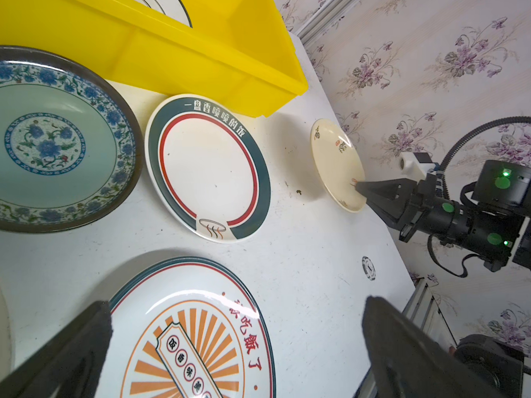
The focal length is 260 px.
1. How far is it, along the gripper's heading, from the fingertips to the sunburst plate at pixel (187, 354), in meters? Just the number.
0.067
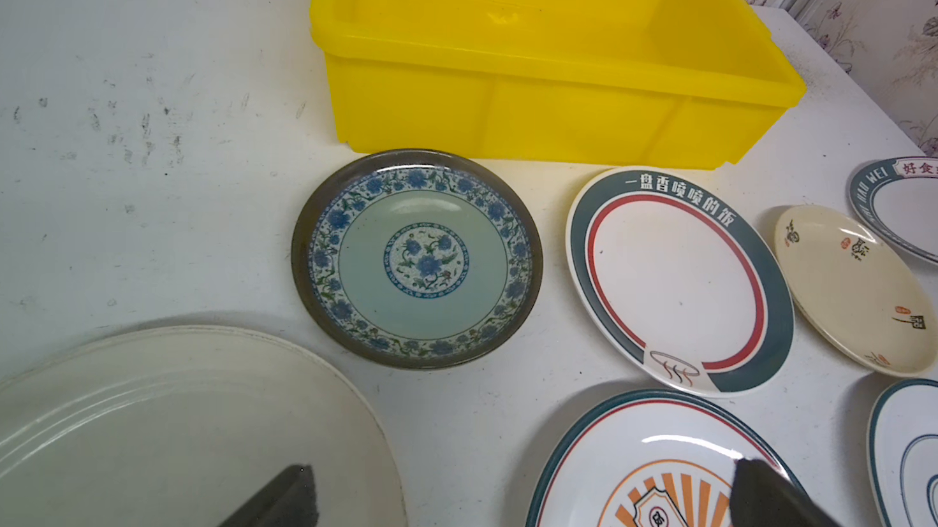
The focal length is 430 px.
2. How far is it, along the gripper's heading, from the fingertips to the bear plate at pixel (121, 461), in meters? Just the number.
0.067
